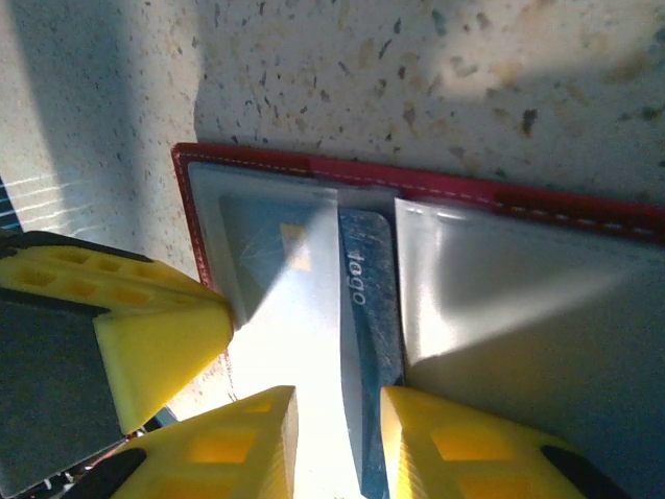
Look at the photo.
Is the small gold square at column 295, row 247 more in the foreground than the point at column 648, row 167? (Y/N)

N

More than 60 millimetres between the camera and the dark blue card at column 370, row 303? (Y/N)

Y

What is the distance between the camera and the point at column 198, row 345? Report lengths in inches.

4.7 inches

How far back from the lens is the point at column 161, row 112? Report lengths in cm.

13.5 centimetres

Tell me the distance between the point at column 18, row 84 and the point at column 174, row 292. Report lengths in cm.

22.6 centimetres

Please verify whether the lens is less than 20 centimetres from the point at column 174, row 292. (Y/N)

Y

